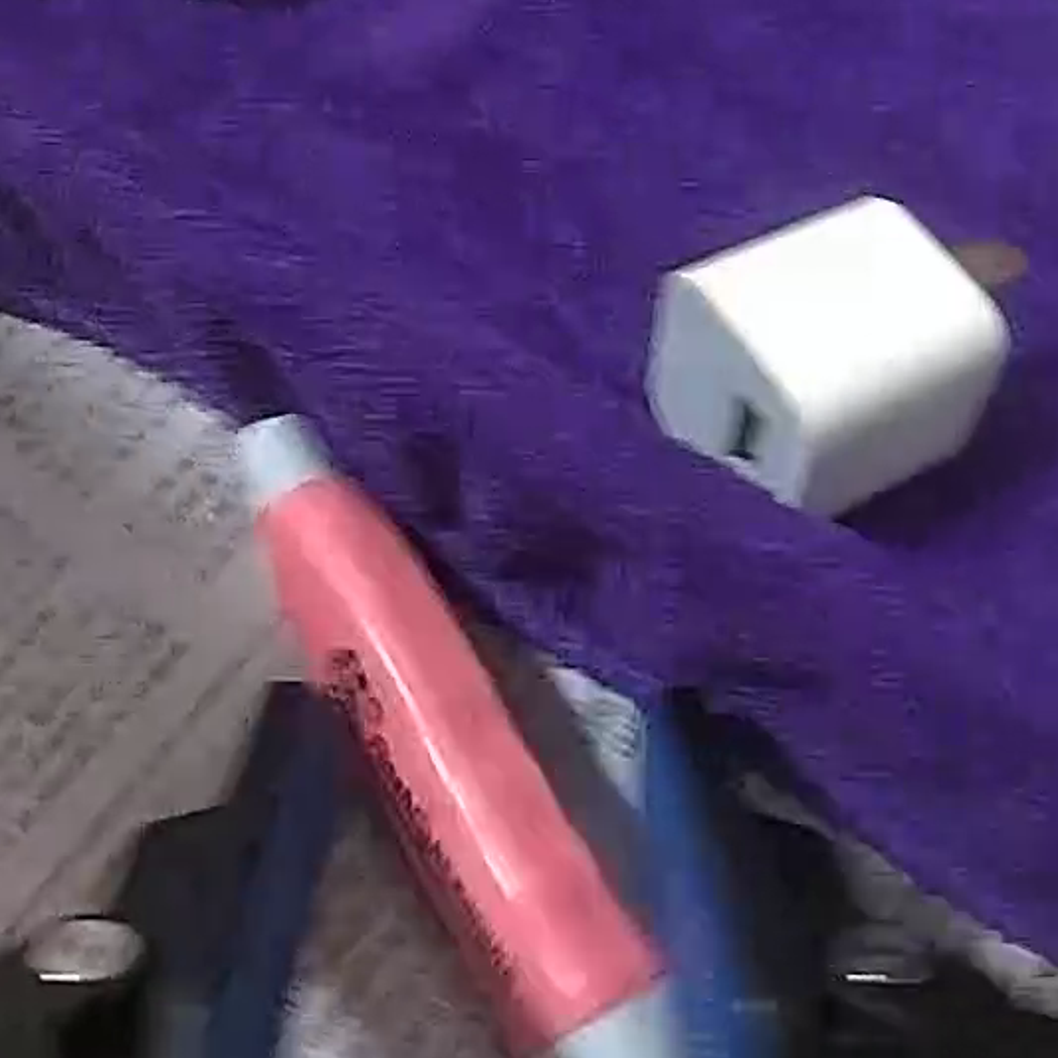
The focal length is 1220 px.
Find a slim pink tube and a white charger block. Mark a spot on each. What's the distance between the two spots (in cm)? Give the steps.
Slim pink tube: pixel (520, 894), depth: about 10.5 cm
White charger block: pixel (829, 357), depth: about 12.0 cm
Difference in the image plane: about 5.9 cm
Depth difference = 12.0 - 10.5 = 1.5 cm
Straight-line distance = sqrt(difference in the image plane^2 + depth difference^2) = sqrt(5.9^2 + 1.5^2) = 6.1 cm
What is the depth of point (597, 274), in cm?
16.1
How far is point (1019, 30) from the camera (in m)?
0.196
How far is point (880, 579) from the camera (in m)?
0.098
